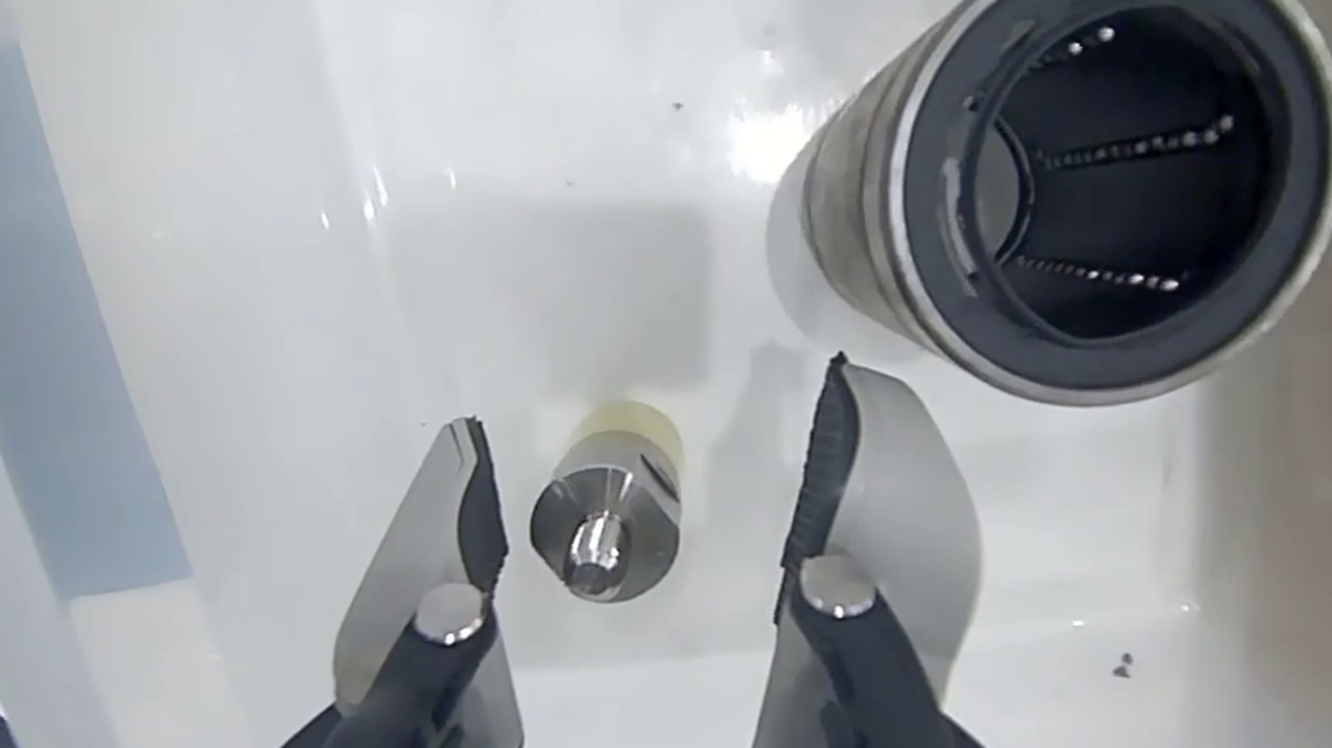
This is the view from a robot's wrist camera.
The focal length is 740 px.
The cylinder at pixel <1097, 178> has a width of 5.2 centimetres.
